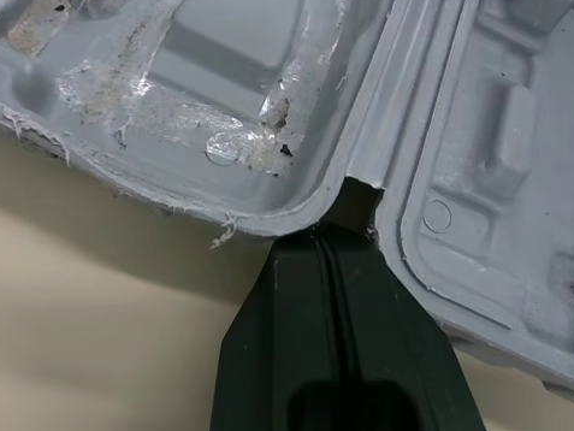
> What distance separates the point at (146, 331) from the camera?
10.2 cm
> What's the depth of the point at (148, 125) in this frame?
9.9 cm
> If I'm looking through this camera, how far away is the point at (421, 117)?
9.7 cm
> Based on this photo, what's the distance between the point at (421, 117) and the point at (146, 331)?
7.4 cm
